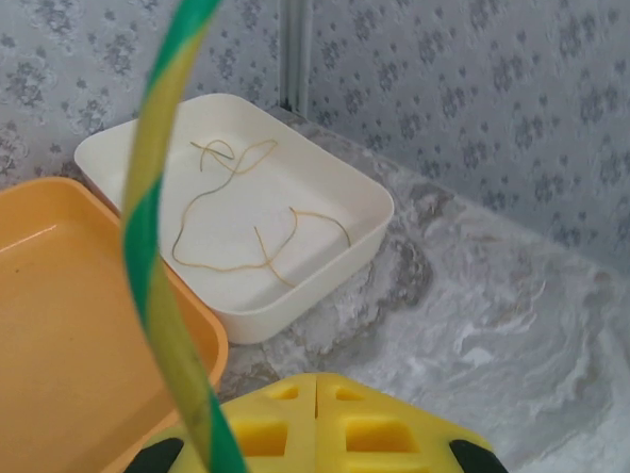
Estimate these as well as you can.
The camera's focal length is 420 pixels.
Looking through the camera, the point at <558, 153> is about 56.9 centimeters away.
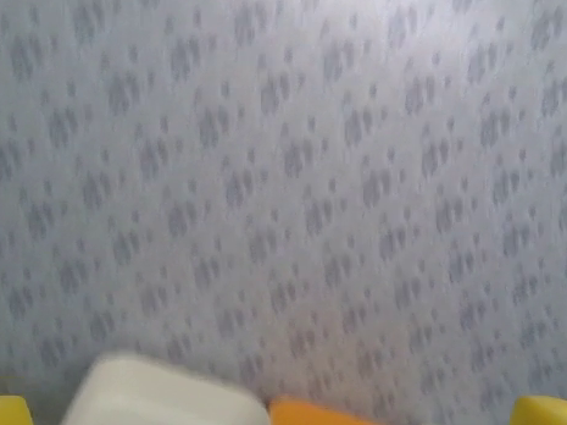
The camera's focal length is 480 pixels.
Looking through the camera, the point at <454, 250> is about 69.6 centimeters away.
